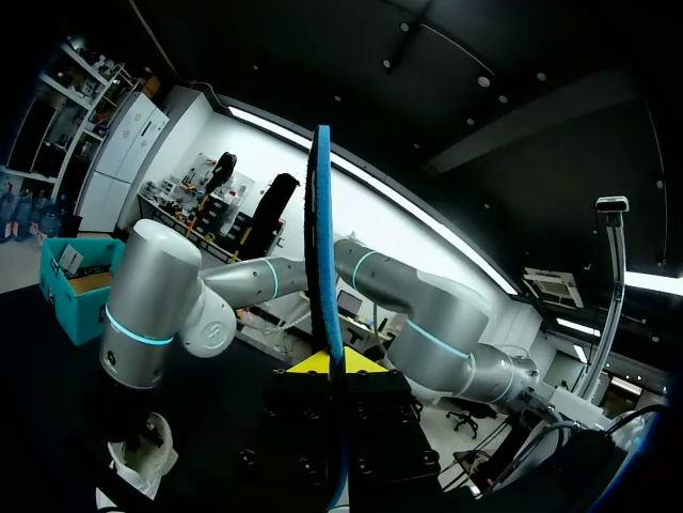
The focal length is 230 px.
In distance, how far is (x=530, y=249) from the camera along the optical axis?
319.1cm

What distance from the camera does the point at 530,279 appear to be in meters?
2.777

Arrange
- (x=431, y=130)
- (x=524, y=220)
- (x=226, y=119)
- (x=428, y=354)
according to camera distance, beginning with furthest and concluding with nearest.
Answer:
(x=226, y=119)
(x=524, y=220)
(x=431, y=130)
(x=428, y=354)

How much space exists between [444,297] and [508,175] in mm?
3036

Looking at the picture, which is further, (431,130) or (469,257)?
(469,257)

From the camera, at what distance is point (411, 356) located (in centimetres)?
30.1

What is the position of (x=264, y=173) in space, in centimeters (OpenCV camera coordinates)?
(-113.1, -132.5, 307.0)

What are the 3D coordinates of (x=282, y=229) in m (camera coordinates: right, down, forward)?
(-0.763, -0.438, 2.921)

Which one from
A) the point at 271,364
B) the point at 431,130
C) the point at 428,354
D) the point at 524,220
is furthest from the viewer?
the point at 524,220

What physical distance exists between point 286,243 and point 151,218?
243.8 cm

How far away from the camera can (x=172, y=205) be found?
8.144 feet

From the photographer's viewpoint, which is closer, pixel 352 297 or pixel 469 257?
pixel 352 297

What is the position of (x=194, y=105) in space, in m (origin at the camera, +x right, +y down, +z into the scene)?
(-2.251, -2.437, 2.317)

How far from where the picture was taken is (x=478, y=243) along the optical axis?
328.0 centimetres

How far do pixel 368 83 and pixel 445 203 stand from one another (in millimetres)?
2076

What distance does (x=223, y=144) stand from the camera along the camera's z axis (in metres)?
2.935

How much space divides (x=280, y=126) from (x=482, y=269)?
167.36 inches

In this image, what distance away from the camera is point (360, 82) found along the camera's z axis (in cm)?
215.8

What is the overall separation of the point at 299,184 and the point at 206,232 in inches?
54.08

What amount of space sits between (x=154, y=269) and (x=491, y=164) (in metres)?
3.241

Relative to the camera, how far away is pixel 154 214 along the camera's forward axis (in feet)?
8.925

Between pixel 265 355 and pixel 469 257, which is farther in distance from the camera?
pixel 469 257

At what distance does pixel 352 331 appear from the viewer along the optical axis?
2.791m
